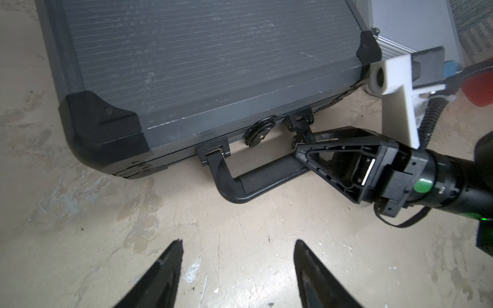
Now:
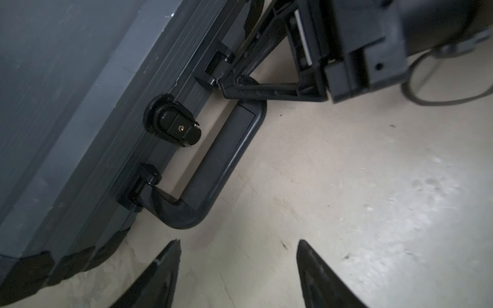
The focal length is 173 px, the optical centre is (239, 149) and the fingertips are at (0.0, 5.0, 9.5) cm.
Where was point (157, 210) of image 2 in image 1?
[217, 175]
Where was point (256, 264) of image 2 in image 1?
[246, 242]
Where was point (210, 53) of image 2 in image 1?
[304, 112]
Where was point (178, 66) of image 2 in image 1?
[291, 108]
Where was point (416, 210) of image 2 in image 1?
[339, 256]
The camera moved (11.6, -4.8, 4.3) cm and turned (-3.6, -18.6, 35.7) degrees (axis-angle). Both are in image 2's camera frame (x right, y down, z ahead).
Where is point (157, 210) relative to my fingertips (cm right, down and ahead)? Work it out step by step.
In image 1: (217, 175)
Lens distortion: small
With the camera's turn undone = (217, 175) rotated by (3.6, 18.6, -35.7) degrees = (287, 156)
Parallax in x = 287 − 157 = 130 px
Pixels from centre = 287 − 239 = 48 px
Depth = (focal length × move right − pixels from centre × move ahead) / parallax = (173 × 11.6 − 48 × 4.3) / 130 = (2006.8 − 206.4) / 130 = 1800.4 / 130 = 13.8 cm
Right of the camera ≈ -6.5 cm
Down from the camera ≈ 4.5 cm
From the fingertips = (right, down, depth) − fingertips = (-6.5, 4.5, 13.8) − (0.0, 5.0, 9.5) = (-6.5, -0.5, 4.3) cm
Is that point where the fingertips would close? no
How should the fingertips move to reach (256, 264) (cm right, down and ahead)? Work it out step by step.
In image 1: (246, 242)
Lens distortion: small
With the camera's turn undone = (246, 242) rotated by (3.6, 18.6, -35.7) degrees = (357, 198)
Parallax in x = 357 − 256 = 101 px
Pixels from centre = 357 − 239 = 118 px
Depth = (focal length × move right − pixels from centre × move ahead) / parallax = (173 × 11.6 − 118 × 4.3) / 101 = (2006.8 − 507.4) / 101 = 1499.4 / 101 = 14.8 cm
Right of the camera ≈ 1.4 cm
Down from the camera ≈ 9.2 cm
From the fingertips = (right, down, depth) − fingertips = (1.4, 9.2, 14.8) − (0.0, 5.0, 9.5) = (1.4, 4.2, 5.3) cm
Is that point where the fingertips would close? no
